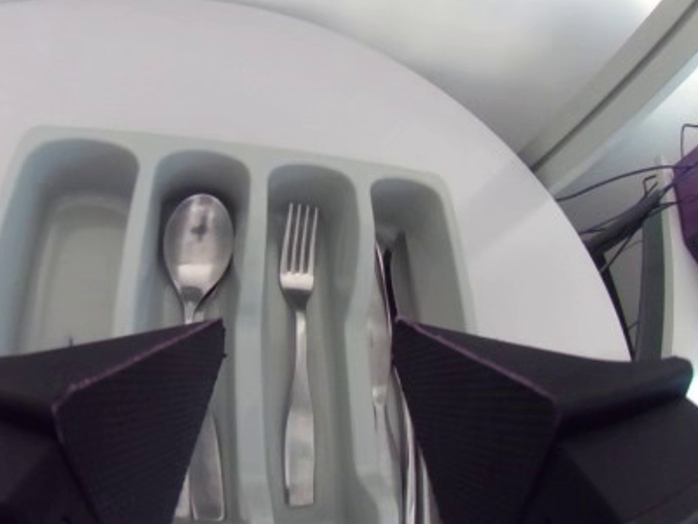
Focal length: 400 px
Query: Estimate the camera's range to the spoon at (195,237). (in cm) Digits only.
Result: 22.1
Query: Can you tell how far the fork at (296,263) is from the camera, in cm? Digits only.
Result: 26.2
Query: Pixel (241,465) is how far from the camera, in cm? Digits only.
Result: 18.1
